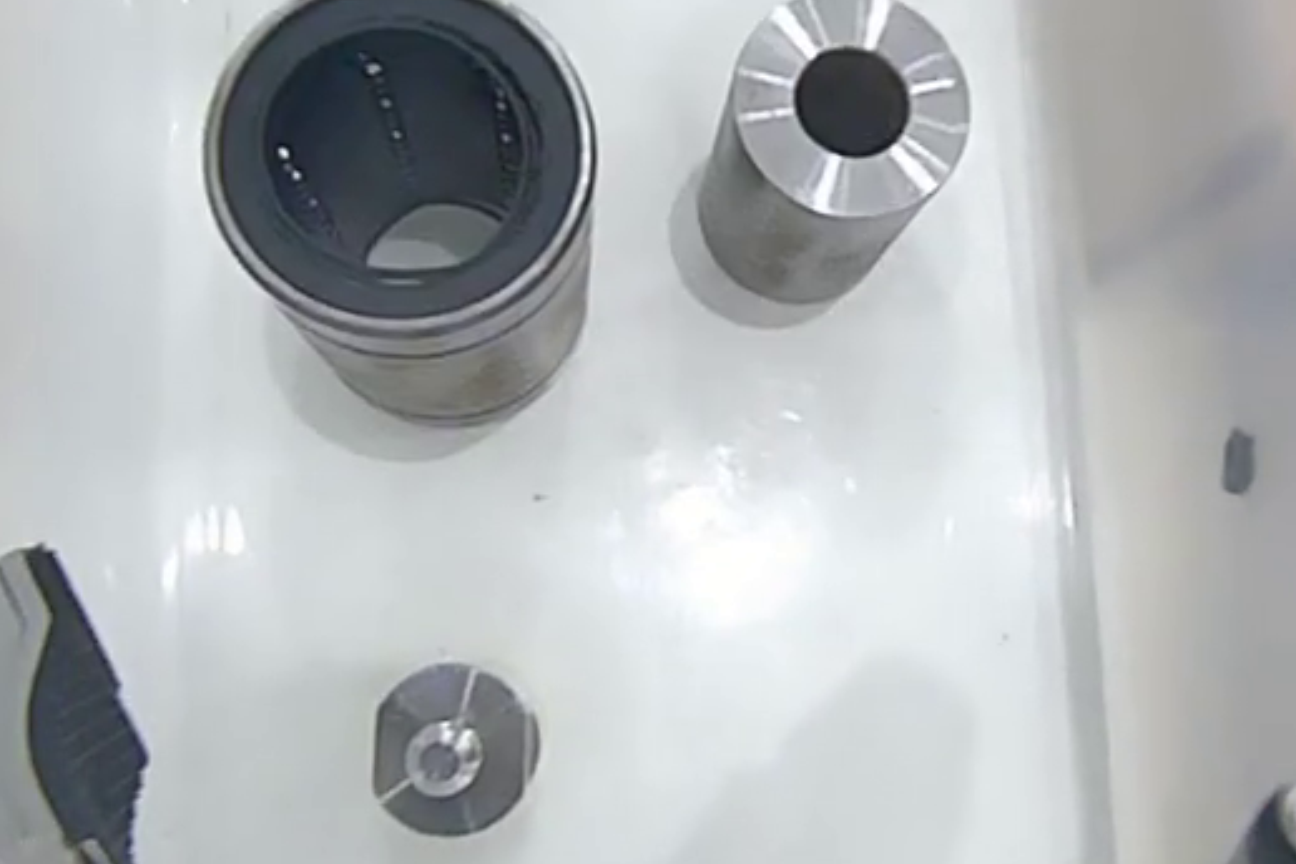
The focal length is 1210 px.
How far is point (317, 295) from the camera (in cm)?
15.6
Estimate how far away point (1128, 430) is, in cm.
22.9
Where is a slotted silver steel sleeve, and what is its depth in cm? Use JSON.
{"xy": [837, 162], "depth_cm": 18.8}
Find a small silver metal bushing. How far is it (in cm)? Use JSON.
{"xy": [450, 759], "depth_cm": 17.2}
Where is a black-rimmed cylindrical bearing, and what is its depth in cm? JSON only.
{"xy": [400, 202], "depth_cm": 22.1}
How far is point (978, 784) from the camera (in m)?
0.23
